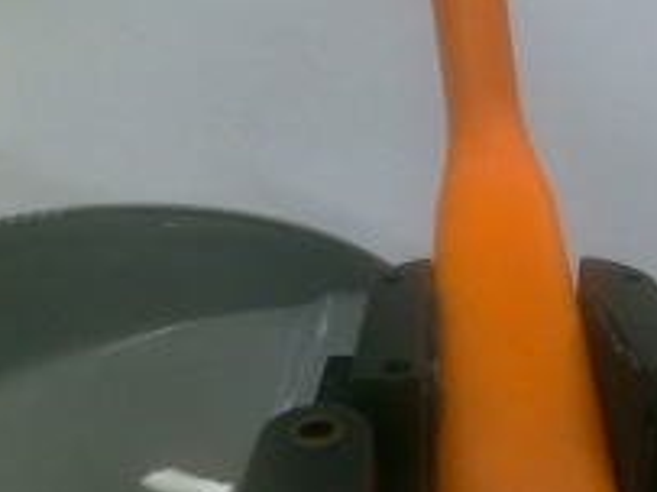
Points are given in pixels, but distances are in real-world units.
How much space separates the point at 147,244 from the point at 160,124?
0.097 meters

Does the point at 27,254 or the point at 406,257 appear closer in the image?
the point at 27,254

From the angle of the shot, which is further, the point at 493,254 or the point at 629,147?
the point at 629,147

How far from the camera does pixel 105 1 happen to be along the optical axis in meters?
0.363

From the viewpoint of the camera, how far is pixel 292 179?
0.790 feet

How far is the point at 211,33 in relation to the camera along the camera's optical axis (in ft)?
1.082

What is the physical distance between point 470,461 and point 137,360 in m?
0.123

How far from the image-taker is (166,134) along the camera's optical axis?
0.882ft

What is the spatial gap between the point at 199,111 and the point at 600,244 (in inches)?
6.22

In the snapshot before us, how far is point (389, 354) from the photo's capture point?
0.267 feet

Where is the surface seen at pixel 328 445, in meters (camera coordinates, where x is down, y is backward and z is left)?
(0.019, -0.068, 0.000)

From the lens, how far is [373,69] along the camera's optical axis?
294mm

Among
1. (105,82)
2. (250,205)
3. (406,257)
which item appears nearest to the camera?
(406,257)

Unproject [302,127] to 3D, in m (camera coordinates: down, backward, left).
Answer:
(-0.043, -0.264, 0.008)

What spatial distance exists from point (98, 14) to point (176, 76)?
0.258 feet

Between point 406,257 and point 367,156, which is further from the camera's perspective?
point 367,156

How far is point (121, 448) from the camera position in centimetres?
16.6

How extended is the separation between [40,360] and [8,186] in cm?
8.8

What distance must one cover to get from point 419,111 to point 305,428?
210 mm

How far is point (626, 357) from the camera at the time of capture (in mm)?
76

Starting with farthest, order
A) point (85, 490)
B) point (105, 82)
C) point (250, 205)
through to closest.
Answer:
point (105, 82) > point (250, 205) > point (85, 490)

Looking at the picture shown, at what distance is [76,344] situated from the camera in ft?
0.618

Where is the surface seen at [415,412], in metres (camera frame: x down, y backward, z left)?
(0.018, -0.076, -0.010)
